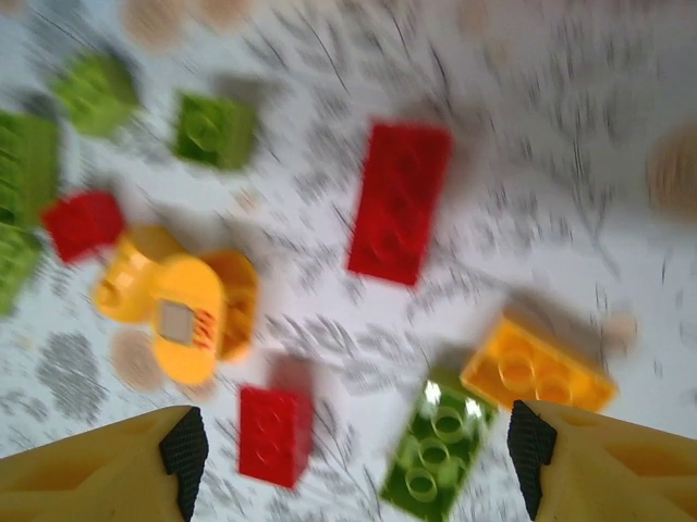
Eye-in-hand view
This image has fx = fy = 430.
**Imagine wiping the image blank with a sideways stroke beginning at the right border. Does the orange lego at column 524, row 364 vanish ahead of the centre point?**
yes

**After spinning the image a full circle, would the orange lego at column 524, row 364 lie right or left of centre?**
right

